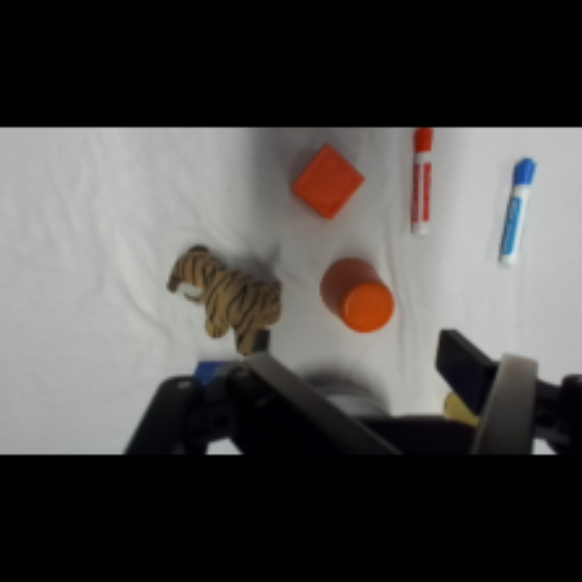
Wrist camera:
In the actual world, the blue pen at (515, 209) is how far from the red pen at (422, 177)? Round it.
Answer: That's roughly 0.13 m.
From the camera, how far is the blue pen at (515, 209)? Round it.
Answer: The depth is 0.39 m.
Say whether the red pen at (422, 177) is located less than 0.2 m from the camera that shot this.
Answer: Nope
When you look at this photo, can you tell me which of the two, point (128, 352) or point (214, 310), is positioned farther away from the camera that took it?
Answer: That's point (128, 352).
